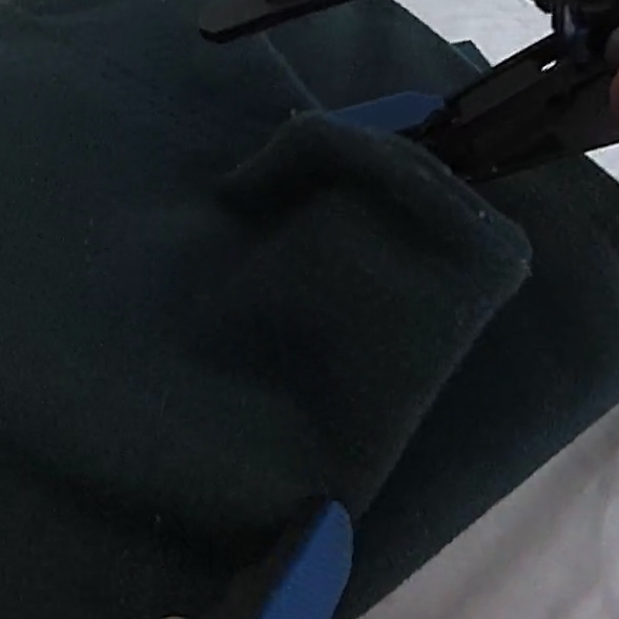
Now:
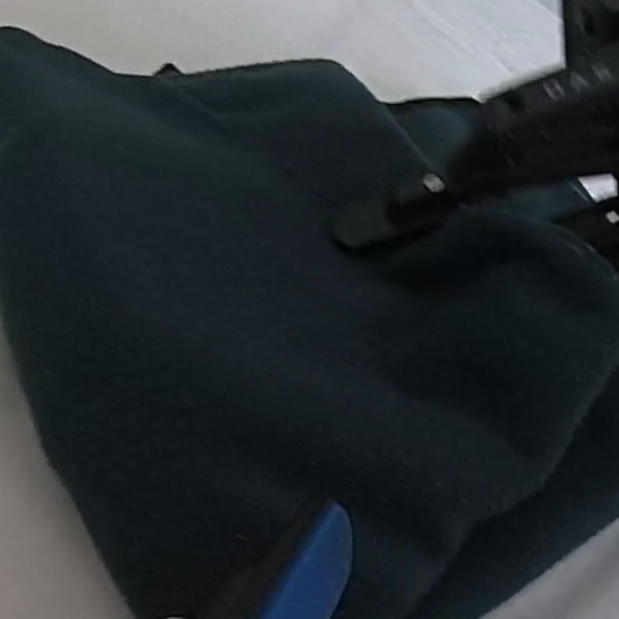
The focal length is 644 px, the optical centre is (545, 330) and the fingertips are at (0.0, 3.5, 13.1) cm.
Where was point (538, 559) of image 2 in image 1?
[413, 547]
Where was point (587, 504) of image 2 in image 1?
[482, 464]
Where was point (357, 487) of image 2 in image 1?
[120, 500]
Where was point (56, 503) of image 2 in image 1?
out of view
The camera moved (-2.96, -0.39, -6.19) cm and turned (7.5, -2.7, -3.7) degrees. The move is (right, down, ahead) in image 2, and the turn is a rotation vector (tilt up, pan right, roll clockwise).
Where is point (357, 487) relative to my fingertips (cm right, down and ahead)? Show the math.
Same point in image 1: (120, 500)
Lens distortion: too large to triangulate
Depth by eye ≈ 16.9 cm
Right of the camera ≈ -5.2 cm
Down from the camera ≈ 4.3 cm
Offset = (right, down, depth) - fingertips = (-5.2, 4.3, 16.9) - (0.0, 3.5, 13.1) = (-5.2, 0.8, 3.8) cm
Between the fingers? no
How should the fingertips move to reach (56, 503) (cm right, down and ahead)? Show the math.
Same point in image 1: out of view, so can't triangulate
Depth by eye ≈ 13.8 cm
Right of the camera ≈ -13.8 cm
Down from the camera ≈ 4.9 cm
Offset = (right, down, depth) - fingertips = (-13.8, 4.9, 13.8) - (0.0, 3.5, 13.1) = (-13.8, 1.4, 0.7) cm
Between the fingers? no
